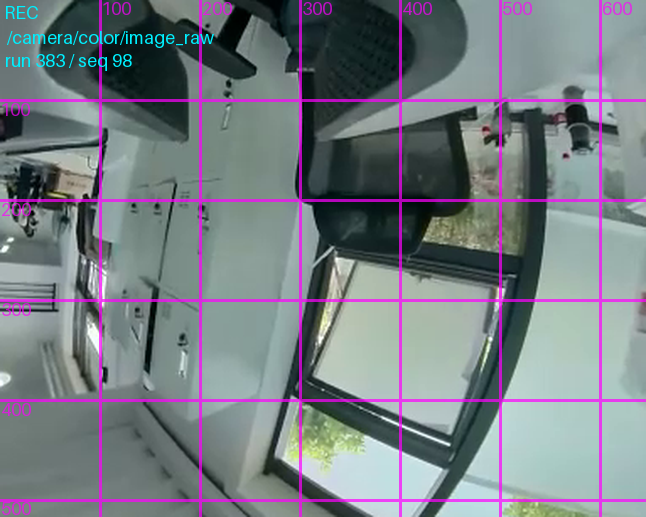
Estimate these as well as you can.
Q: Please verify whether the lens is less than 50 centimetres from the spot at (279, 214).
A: No.
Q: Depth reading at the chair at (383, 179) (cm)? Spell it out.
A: Seventy-four centimetres.
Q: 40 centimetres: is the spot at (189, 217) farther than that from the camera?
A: Yes.
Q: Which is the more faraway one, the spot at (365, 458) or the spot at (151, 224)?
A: The spot at (365, 458).
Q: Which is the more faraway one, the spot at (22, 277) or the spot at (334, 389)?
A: The spot at (22, 277).
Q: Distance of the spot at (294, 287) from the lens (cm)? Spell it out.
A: One hundred twenty centimetres.
